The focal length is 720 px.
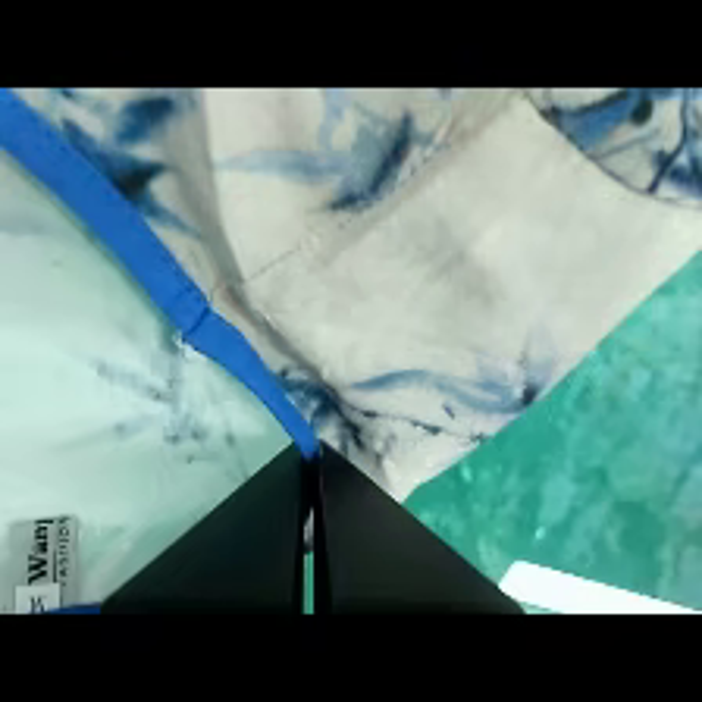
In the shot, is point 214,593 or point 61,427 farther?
point 61,427

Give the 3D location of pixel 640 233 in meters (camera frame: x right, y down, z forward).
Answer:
(0.065, -0.030, 0.140)

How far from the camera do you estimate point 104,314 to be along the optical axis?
0.14 metres

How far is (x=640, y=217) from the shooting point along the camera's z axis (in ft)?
0.46

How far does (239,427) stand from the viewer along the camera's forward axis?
161 mm

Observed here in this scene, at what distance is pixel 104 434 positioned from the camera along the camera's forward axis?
15.6 cm

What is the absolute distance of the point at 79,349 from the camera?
145 mm

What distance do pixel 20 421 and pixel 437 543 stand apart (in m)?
0.09

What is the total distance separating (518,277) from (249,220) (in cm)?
5.3

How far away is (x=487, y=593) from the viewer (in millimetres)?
96

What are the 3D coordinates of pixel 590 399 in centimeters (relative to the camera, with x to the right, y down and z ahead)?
(7.0, 0.3, 17.8)

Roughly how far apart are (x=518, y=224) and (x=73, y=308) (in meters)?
0.09

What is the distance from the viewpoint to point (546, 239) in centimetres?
13.7

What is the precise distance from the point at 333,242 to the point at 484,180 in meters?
0.03

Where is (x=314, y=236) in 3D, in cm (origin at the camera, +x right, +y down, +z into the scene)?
(0.2, -2.8, 13.2)

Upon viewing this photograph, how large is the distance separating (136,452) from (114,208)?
2.22 inches

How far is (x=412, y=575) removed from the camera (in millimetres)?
100

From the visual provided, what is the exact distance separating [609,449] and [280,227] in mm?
108

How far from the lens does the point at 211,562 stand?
0.11 meters

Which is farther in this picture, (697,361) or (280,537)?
(697,361)
